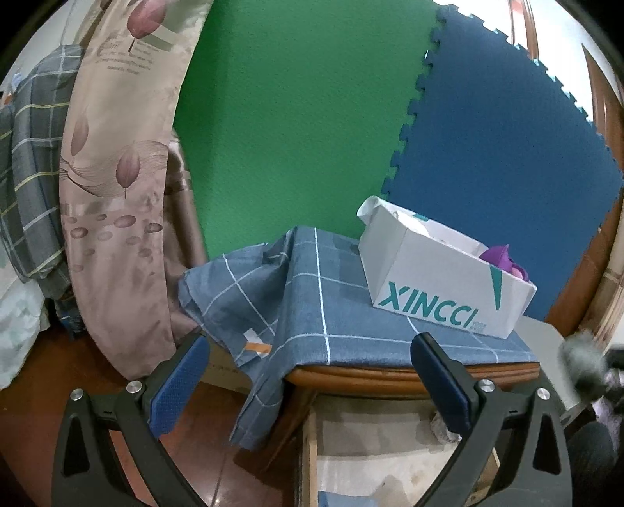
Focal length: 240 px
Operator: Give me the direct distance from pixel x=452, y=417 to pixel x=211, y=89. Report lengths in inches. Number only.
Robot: 29.1
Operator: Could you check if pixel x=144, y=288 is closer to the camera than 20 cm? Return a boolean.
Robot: False
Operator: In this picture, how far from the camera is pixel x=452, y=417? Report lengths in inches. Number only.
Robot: 2.4
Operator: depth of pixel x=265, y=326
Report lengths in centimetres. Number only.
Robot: 50.1
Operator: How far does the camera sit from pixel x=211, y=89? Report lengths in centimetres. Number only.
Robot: 47.5
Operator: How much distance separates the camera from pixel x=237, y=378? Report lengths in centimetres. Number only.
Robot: 56.3
